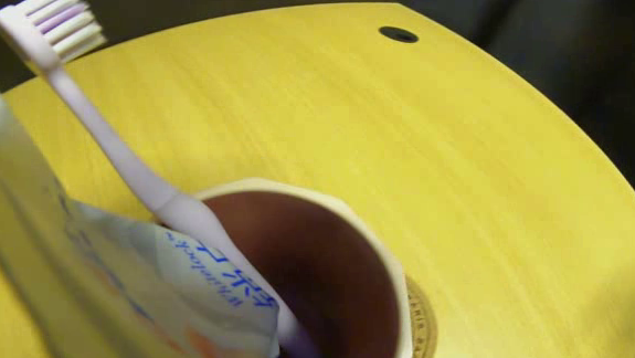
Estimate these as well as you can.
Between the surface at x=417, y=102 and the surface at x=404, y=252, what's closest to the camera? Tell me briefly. The surface at x=404, y=252 is in front.
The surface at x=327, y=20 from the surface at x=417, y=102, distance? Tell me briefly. It comes to 20.9 cm.
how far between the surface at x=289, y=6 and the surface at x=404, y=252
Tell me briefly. I'd say 41.9 cm.
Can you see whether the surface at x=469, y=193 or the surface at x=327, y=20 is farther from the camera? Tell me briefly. The surface at x=327, y=20 is further away.
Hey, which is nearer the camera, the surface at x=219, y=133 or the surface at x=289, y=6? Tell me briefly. Should be the surface at x=219, y=133.
